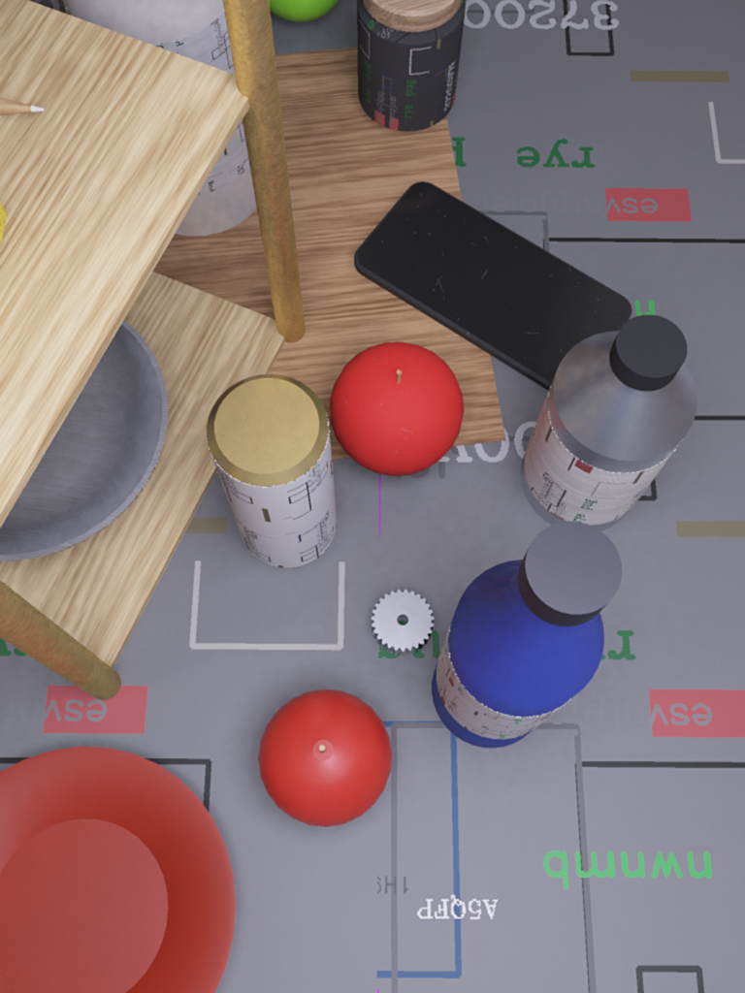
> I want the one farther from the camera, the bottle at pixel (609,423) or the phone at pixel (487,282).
The phone
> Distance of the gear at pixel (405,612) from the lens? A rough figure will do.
53cm
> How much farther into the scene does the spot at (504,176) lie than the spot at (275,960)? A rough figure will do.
16cm
